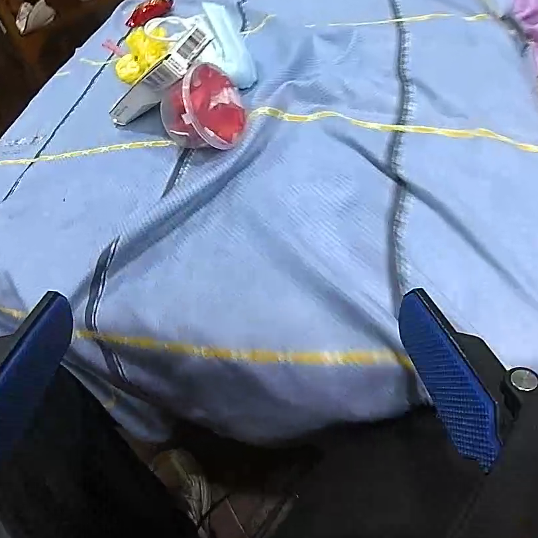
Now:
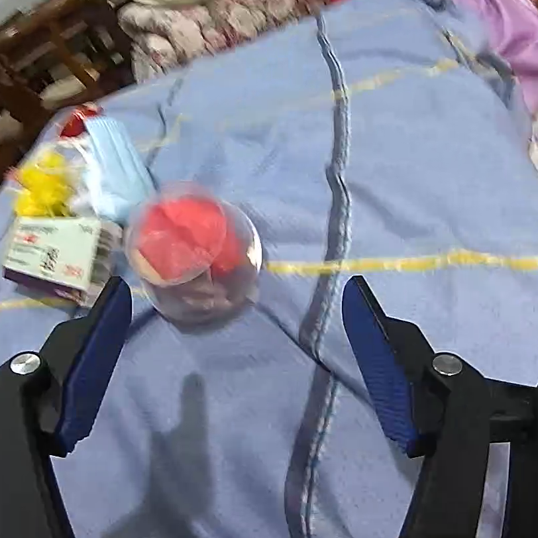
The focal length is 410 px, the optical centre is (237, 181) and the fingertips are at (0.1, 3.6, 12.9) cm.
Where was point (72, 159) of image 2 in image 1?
[174, 33]
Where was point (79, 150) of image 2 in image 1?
[186, 26]
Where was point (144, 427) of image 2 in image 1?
[272, 209]
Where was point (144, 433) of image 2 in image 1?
[273, 213]
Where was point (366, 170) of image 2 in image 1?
[423, 73]
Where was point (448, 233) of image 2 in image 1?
[478, 120]
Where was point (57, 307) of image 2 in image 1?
[173, 143]
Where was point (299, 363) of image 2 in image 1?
[382, 179]
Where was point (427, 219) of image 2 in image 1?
[465, 109]
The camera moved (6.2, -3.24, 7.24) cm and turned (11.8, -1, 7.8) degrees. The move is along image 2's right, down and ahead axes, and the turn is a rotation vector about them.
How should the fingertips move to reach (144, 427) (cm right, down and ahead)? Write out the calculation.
Match in image 1: (272, 209)
Lens distortion: too large to triangulate
Depth by eye ≈ 13.0 cm
Right of the camera ≈ -3.5 cm
Down from the camera ≈ 9.2 cm
Offset = (right, down, depth) - fingertips = (-3.5, 9.2, 13.0) - (0.1, 3.6, 12.9) = (-3.6, 5.6, 0.1) cm
Between the fingers? no
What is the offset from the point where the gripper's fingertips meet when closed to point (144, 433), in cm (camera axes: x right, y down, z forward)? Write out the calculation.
Match in image 1: (273, 213)
Lens distortion: too large to triangulate
Depth by eye ≈ 12.7 cm
Right of the camera ≈ -3.4 cm
Down from the camera ≈ 9.3 cm
Offset = (right, down, depth) - fingertips = (-3.4, 9.3, 12.7) - (0.1, 3.6, 12.9) = (-3.5, 5.7, -0.2) cm
Between the fingers? no
